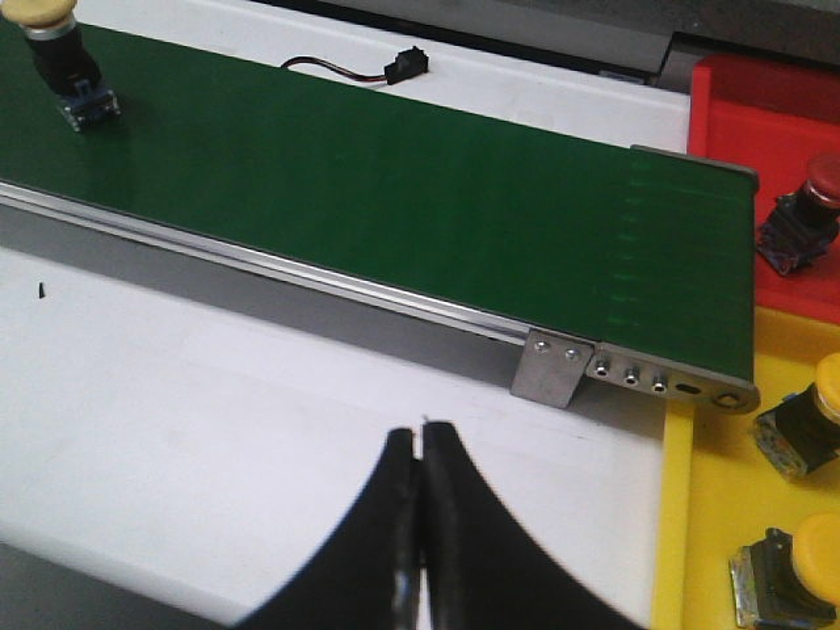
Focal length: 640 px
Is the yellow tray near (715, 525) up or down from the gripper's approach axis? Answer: down
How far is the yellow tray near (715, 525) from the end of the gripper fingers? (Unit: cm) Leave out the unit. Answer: 28.5
